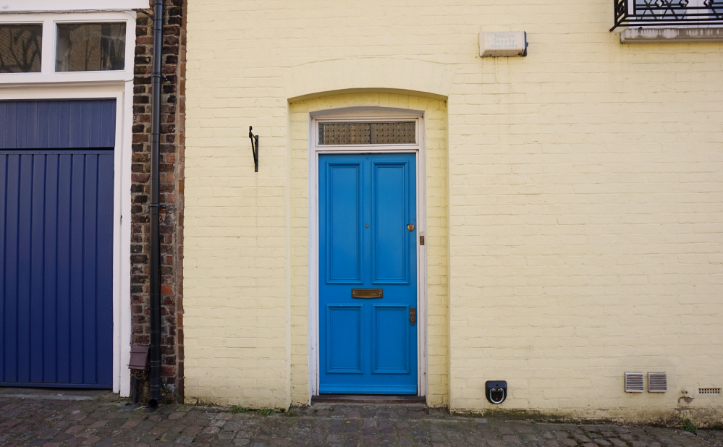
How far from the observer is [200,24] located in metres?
3.95

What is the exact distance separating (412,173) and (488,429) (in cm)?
237

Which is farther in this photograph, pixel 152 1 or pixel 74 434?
pixel 152 1

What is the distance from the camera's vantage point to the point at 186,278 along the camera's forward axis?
3918mm

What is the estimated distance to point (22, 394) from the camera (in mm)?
4059

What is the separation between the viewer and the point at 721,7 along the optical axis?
374 centimetres

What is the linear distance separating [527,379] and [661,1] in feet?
11.9

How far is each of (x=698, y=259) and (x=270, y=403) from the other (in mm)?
4029

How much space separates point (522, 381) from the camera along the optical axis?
374cm

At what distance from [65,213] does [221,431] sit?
2.63 meters

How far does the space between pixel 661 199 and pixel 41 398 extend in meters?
5.99

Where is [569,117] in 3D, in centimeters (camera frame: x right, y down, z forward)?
(187, -95, 377)

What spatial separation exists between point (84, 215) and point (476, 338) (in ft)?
12.9

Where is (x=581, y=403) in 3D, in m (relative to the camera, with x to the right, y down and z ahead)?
(1.94, 1.59, 3.71)

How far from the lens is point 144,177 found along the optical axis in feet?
13.1

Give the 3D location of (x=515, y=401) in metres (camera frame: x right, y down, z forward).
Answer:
(1.37, 1.58, 3.73)

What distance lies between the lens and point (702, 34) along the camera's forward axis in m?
3.70

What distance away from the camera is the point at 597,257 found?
12.2 ft

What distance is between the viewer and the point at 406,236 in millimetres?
4113
